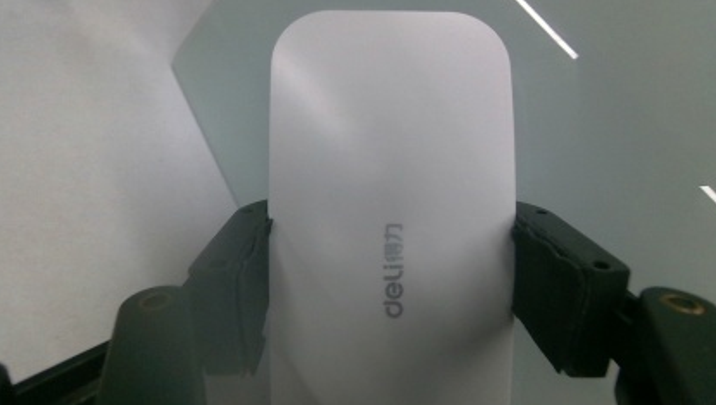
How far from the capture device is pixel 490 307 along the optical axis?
87 mm

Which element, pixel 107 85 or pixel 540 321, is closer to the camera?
pixel 540 321

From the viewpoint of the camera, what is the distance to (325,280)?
3.40 inches

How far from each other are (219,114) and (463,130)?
0.411 ft

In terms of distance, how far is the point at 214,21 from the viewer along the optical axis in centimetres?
17.4

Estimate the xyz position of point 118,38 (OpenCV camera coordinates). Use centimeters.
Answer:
(-12.1, -8.3, 18.7)

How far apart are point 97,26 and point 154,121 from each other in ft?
0.206

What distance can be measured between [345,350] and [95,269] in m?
0.100

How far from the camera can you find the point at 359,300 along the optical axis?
86mm

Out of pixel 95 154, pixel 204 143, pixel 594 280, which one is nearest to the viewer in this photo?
pixel 594 280

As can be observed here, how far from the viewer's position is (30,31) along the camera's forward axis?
165 mm

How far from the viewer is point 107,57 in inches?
7.00

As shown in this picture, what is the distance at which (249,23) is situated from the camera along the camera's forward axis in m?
0.162

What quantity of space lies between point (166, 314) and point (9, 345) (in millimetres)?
90

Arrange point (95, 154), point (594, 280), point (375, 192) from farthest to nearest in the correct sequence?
point (95, 154), point (375, 192), point (594, 280)

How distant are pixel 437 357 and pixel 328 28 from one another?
0.274ft

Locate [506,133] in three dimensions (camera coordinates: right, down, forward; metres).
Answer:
(0.036, -0.017, 0.090)

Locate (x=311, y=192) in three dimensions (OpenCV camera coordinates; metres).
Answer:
(-0.011, -0.002, 0.086)

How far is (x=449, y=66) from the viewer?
0.304 feet

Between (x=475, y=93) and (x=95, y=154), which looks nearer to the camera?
(x=475, y=93)

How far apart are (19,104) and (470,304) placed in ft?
0.596

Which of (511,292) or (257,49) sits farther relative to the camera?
(257,49)

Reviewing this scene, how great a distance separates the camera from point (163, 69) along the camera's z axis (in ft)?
0.625
